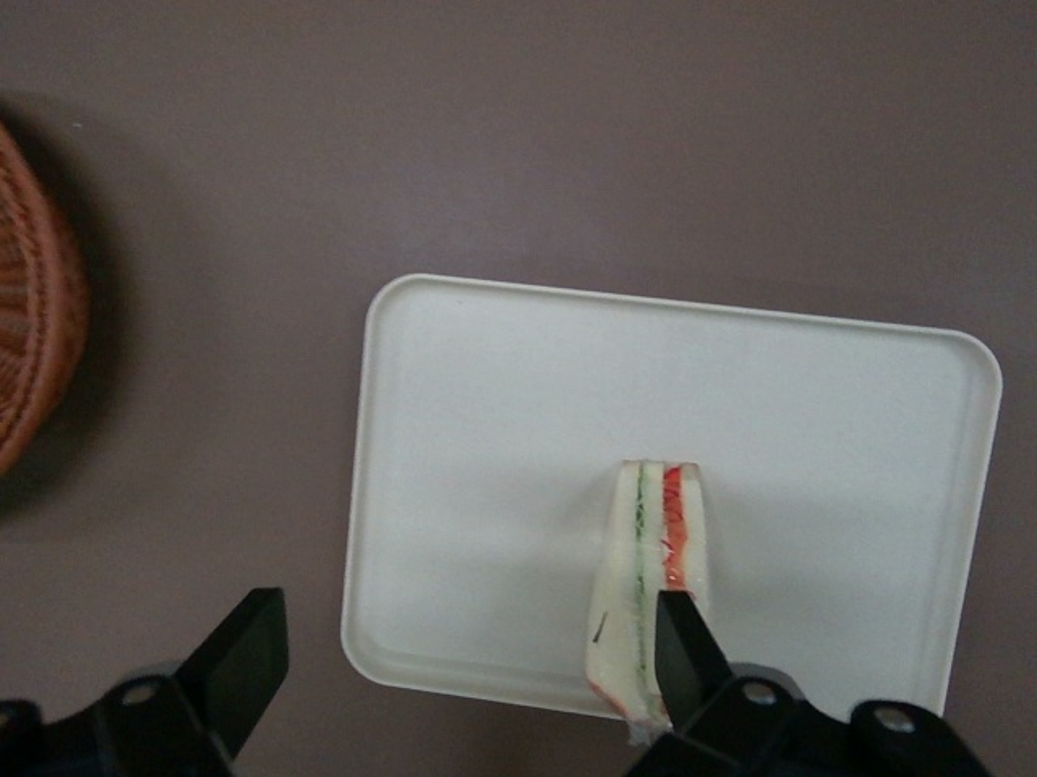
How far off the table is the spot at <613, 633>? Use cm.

Approx. 6.1 cm.

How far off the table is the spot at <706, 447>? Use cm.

Approx. 0.0 cm.

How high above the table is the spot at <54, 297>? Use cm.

Approx. 5.9 cm.

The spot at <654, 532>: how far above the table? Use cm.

Approx. 3.8 cm.

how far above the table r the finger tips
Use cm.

Approx. 23.3 cm.

